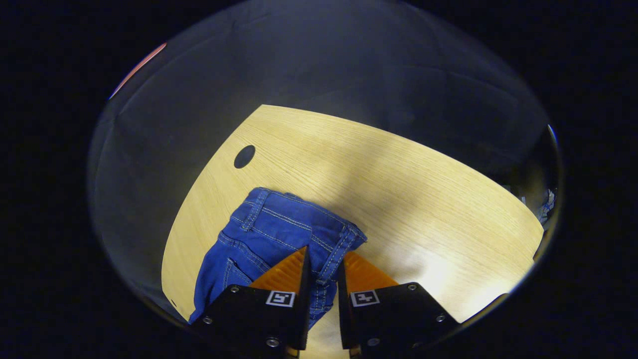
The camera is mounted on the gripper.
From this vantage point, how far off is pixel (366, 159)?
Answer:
Approx. 187 millimetres
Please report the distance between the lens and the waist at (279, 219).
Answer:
Approx. 170 millimetres
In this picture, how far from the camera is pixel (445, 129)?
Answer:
Approx. 478 millimetres
